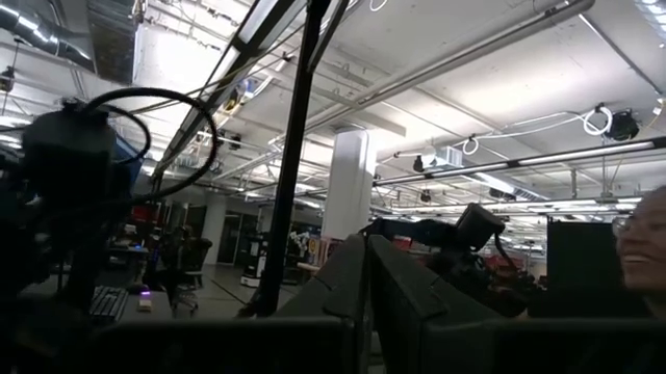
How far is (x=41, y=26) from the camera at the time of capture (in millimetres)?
3081

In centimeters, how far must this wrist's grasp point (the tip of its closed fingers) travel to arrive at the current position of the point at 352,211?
407.4

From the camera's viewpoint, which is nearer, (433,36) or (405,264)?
(405,264)

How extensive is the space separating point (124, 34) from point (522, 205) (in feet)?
18.336

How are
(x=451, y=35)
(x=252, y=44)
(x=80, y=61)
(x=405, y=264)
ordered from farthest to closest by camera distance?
1. (x=80, y=61)
2. (x=451, y=35)
3. (x=252, y=44)
4. (x=405, y=264)

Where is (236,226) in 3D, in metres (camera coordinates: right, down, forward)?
(-1.417, 0.515, 4.817)

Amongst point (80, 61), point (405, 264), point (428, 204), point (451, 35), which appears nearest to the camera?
point (405, 264)

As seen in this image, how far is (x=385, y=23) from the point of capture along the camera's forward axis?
281.4cm

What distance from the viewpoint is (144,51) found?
3.486 m

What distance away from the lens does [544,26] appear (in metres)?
2.330

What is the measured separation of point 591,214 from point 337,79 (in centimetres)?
434.6

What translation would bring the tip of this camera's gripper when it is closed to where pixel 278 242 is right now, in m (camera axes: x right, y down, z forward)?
(-0.142, 0.100, 0.666)

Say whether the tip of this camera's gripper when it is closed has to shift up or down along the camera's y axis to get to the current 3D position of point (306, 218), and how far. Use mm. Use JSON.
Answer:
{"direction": "down", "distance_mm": 389}

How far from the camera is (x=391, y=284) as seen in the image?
7.5cm

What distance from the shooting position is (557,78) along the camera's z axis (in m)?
3.085

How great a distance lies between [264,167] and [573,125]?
13.120ft

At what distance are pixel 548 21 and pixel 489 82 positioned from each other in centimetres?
105.1

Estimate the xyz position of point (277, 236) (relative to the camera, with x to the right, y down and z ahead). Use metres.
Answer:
(-0.135, 0.105, 0.779)

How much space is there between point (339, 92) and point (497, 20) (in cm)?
176.1

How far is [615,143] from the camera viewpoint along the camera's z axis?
369.5cm

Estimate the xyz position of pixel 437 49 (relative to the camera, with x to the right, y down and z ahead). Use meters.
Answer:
(0.903, -1.260, 2.978)

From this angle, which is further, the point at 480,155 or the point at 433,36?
the point at 480,155

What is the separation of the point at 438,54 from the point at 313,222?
113.18 inches

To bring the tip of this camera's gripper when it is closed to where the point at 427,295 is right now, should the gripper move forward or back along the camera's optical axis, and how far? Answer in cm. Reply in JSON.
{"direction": "back", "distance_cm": 4.3}

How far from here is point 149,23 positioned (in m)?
3.095

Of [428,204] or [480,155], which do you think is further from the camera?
[428,204]

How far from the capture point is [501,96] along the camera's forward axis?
137.79 inches
